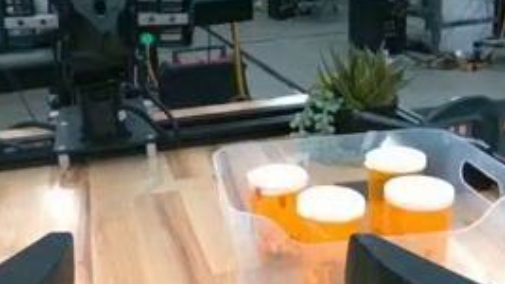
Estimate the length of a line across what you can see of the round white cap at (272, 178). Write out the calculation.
Actual size ≈ 4.3 cm
Edges: (248, 178), (307, 178)
Size in the image = 307 − 248 = 59 px
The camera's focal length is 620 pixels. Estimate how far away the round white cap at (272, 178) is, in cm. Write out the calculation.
Distance from the camera = focal length × actual size / size in the image = 620 × 4.3 / 59 = 45.2 cm
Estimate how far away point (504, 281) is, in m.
0.432
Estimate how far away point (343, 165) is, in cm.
52.3
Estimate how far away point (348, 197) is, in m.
0.423
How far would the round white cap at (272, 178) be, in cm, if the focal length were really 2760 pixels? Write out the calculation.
Distance from the camera = focal length × actual size / size in the image = 2760 × 4.3 / 59 = 201.2 cm
